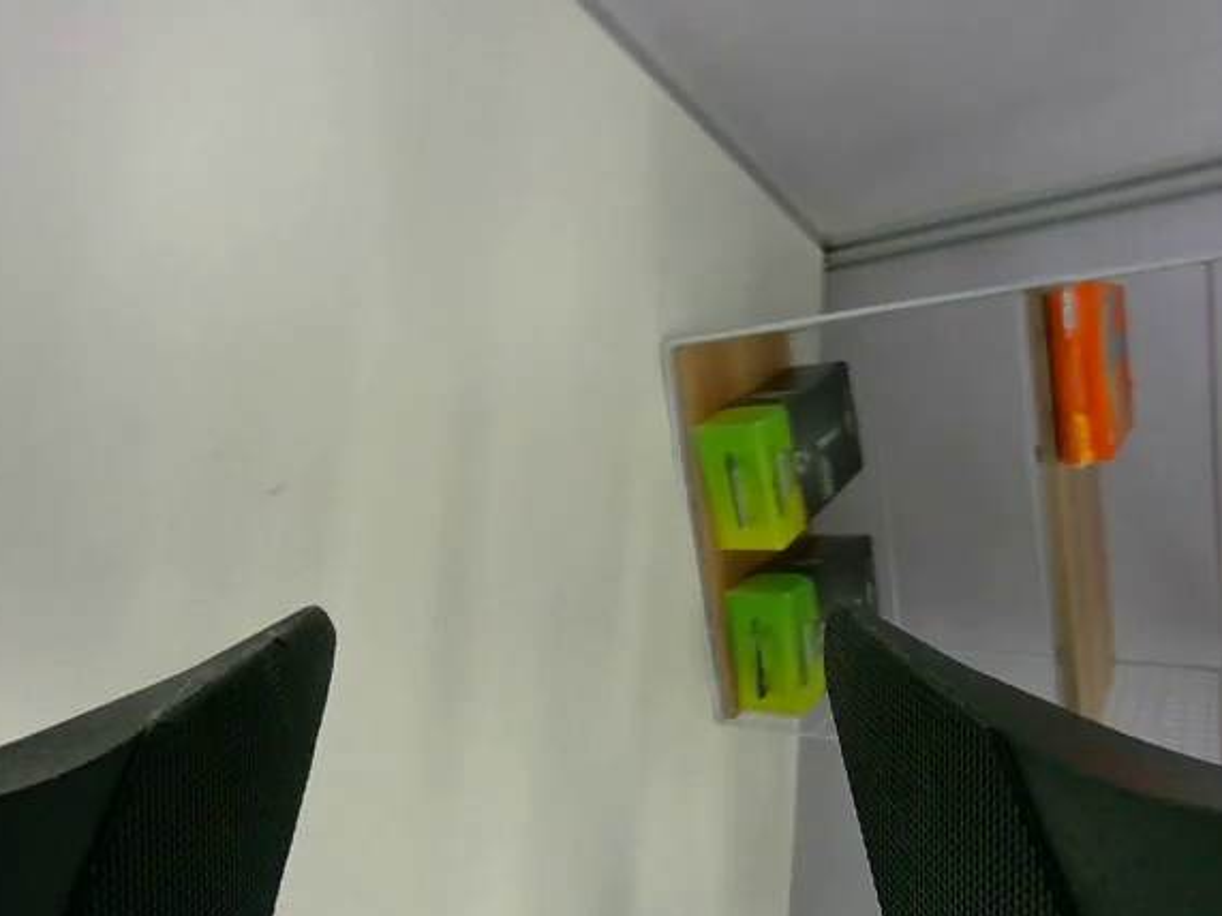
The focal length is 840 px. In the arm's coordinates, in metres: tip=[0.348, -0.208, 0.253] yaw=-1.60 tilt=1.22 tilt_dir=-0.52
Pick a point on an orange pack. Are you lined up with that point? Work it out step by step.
Orange pack: pixel (1088, 319)
Going straight down, the gripper lands at: (42, 612)
Offset right in the picture: about 0.399 m
Offset up in the picture: about 0.152 m
Picture right, in the arm's axes = (cos(yaw), sin(yaw)) = (cos(-1.60), sin(-1.60)) = (-0.029, -1.000)
Picture up, in the arm's axes = (-sin(yaw), cos(yaw)) = (1.000, -0.029)
Move = offset right * picture right + offset up * picture up = 0.399 * (-0.029, -1.000) + 0.152 * (1.000, -0.029) = (0.140, -0.403) m
Target = tip + move = (0.348, -0.208) + (0.140, -0.403) = (0.488, -0.611) m
Distance to move = sqrt(0.140^2 + (-0.403)^2) = 0.427 m
Lined up (within 0.02 m)? 0.427 >= 0.02, so no
